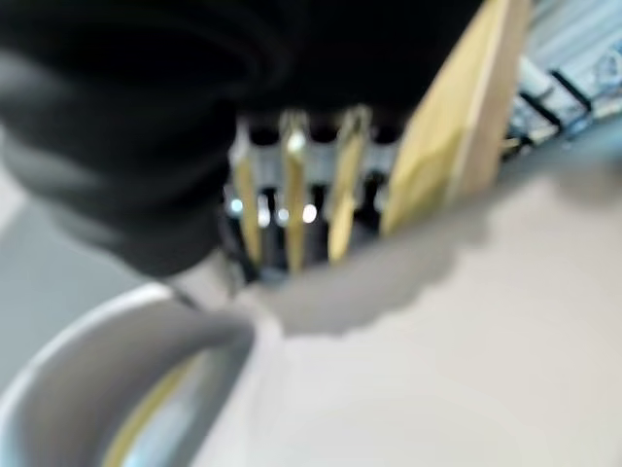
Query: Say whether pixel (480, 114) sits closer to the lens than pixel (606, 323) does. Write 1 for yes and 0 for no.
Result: 0
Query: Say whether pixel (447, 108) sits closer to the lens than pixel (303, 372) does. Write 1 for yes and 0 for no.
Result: 0
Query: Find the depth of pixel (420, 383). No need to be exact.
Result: About 114 mm.
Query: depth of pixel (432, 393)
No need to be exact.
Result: Roughly 111 mm.
